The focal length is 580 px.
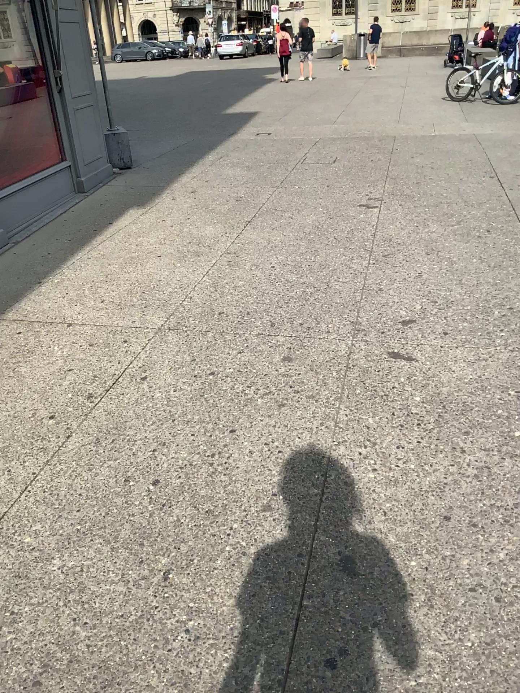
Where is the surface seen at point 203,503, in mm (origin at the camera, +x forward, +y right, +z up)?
(2102, -203, -601)

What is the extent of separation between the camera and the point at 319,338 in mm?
3164

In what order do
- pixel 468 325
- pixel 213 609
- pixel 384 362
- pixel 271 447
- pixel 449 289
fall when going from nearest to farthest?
pixel 213 609, pixel 271 447, pixel 384 362, pixel 468 325, pixel 449 289

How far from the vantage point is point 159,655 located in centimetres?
159

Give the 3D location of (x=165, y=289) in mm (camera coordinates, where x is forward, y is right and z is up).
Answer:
(3906, -635, 334)

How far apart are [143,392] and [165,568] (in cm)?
108

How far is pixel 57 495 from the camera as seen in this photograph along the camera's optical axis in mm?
2182

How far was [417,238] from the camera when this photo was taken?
4.48 m

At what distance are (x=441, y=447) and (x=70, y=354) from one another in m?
2.01

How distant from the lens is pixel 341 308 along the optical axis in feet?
11.4

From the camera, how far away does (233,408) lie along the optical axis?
2.62 metres

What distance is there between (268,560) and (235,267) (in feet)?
8.69

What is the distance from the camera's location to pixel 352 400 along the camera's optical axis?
2615 mm

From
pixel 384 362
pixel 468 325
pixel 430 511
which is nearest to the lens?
pixel 430 511

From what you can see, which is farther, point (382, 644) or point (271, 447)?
point (271, 447)

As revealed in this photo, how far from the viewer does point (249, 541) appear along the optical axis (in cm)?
193

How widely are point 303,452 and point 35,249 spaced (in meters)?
3.47

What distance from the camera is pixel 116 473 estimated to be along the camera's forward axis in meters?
2.27

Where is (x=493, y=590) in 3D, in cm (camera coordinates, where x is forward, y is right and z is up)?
(170, 69, -74)

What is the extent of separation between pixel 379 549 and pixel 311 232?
329 centimetres

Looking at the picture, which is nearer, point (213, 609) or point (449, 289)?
point (213, 609)

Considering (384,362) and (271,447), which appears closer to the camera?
(271,447)

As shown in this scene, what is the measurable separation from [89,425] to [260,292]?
159cm
